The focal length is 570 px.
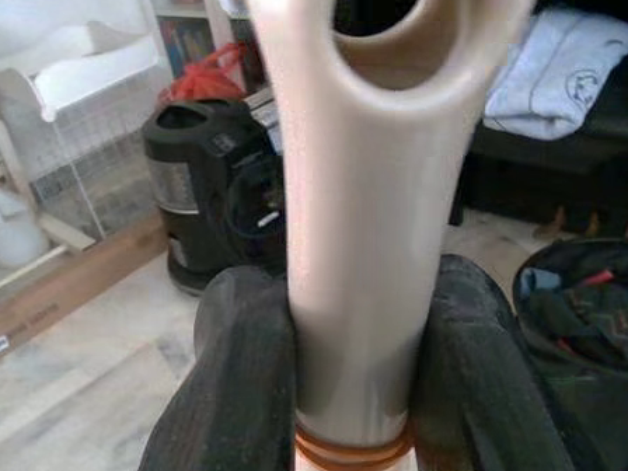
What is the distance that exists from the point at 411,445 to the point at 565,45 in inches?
34.19

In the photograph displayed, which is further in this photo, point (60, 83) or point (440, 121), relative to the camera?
point (60, 83)

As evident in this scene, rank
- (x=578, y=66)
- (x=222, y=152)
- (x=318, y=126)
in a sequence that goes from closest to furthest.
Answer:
(x=318, y=126)
(x=578, y=66)
(x=222, y=152)

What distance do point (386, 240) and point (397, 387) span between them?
0.028 metres

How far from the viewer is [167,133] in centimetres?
113.0

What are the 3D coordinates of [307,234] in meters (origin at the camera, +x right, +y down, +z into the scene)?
(-0.001, 0.000, 0.075)

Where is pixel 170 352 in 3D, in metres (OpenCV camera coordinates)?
(-0.297, 0.242, 1.176)

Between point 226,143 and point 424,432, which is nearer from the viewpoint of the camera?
point 424,432

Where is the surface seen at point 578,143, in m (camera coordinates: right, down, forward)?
(0.372, -0.129, 0.818)

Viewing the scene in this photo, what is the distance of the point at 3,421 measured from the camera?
109.4cm

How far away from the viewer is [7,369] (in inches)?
47.60

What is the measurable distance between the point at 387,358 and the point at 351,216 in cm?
2.4

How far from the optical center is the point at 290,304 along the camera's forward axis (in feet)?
0.271

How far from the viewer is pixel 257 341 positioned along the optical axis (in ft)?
0.231

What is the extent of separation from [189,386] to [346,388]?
23 millimetres

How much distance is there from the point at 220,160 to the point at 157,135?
6.03 inches

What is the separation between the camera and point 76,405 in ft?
3.595

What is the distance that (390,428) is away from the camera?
90mm

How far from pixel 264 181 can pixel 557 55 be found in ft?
1.807

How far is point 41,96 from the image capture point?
1.243 metres

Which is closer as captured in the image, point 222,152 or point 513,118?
point 513,118

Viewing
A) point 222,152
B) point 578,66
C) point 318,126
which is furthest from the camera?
point 222,152

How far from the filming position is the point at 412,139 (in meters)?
0.062
